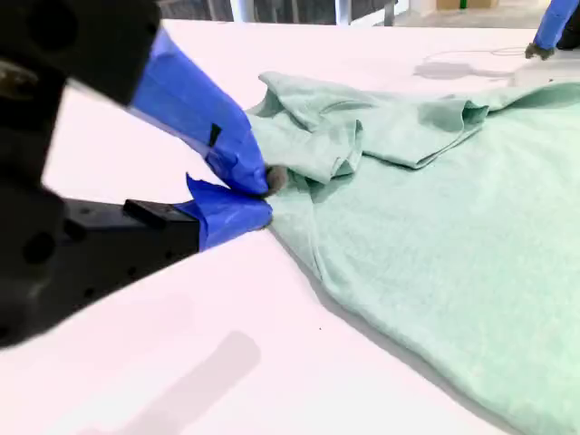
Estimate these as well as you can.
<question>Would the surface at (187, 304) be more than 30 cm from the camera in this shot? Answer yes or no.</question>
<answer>No</answer>
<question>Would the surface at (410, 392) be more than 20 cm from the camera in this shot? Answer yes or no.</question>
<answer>No</answer>
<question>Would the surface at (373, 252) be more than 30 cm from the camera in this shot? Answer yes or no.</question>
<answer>No</answer>
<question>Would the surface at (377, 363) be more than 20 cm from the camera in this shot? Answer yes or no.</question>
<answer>No</answer>
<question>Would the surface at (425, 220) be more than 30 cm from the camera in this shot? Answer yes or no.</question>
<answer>No</answer>
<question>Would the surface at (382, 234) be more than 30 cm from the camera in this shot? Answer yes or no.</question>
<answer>No</answer>
